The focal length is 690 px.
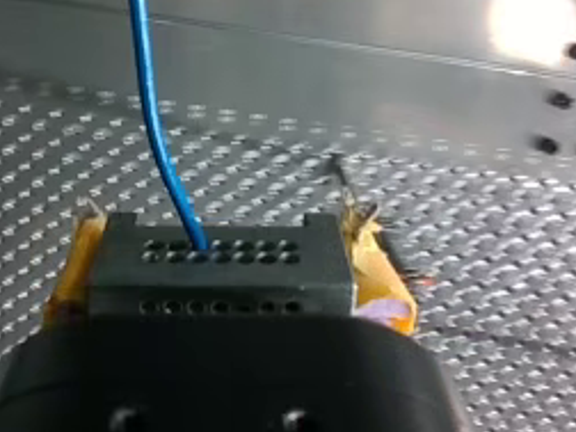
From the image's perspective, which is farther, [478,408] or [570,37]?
[478,408]

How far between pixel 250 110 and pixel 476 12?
6.15 inches

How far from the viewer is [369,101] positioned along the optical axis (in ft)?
1.537

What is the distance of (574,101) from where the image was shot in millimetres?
470

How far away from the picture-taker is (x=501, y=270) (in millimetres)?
517

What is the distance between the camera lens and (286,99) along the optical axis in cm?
46.7

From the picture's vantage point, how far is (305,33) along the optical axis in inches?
17.78

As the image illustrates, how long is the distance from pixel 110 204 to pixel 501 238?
11.08 inches

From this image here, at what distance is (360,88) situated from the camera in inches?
18.31

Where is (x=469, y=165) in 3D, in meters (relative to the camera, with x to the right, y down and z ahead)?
(0.124, -0.034, 0.486)

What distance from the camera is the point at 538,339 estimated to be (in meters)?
0.538

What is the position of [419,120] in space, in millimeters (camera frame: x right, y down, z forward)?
(88, -65, 474)

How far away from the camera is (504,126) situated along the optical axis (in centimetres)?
47.6

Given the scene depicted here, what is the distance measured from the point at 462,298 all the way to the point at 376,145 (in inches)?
5.38

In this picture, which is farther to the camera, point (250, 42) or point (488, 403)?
point (488, 403)

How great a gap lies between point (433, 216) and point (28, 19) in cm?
30.8
